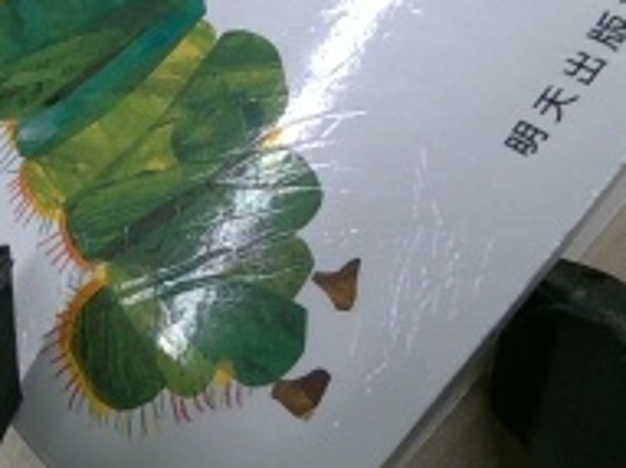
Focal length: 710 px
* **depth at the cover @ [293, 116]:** 3.5 in
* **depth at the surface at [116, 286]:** 3.4 in
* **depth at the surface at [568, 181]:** 3.1 in
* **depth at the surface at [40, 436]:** 3.4 in
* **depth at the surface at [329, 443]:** 3.0 in
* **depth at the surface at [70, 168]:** 3.7 in
